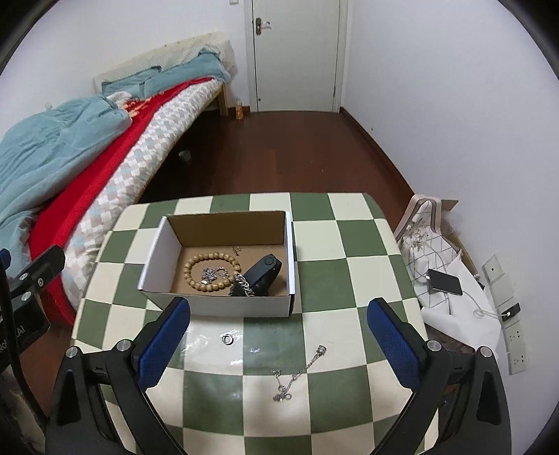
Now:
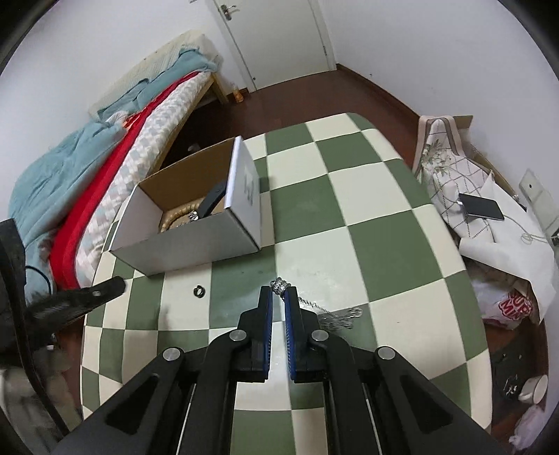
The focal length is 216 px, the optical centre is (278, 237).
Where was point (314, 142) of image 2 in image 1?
[336, 220]
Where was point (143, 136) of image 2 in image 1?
[149, 135]
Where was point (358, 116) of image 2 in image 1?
[372, 201]
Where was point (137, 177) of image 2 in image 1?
[138, 183]
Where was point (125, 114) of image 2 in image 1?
[128, 97]
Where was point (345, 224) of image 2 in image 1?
[355, 306]
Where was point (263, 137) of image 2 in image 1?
[288, 197]
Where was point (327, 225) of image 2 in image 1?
[343, 304]
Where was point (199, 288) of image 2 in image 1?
[228, 336]
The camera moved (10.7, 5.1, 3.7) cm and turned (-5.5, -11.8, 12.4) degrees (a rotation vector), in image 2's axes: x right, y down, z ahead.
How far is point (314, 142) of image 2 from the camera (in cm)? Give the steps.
Match in image 1: (336, 220)
Lens distortion: too large to triangulate
Depth ≈ 30.3 cm
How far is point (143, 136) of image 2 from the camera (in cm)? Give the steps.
Match in image 1: (149, 135)
Lens distortion: too large to triangulate
Depth ≈ 66.3 cm
